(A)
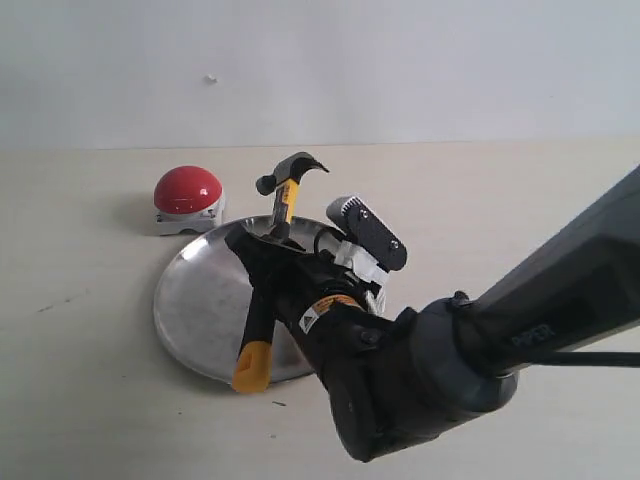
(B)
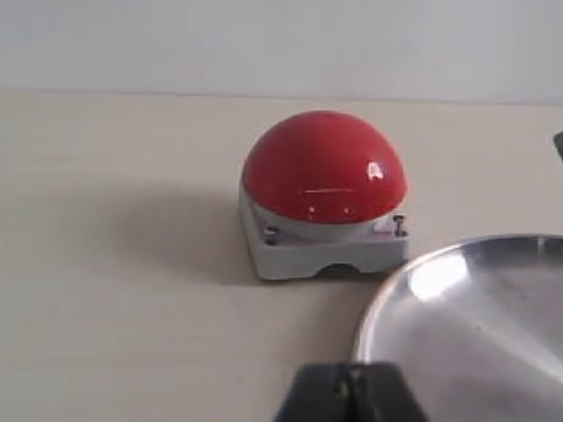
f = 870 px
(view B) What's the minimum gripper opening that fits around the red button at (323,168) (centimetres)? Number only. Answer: 9.4
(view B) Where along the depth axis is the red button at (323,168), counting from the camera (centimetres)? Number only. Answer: 46.1
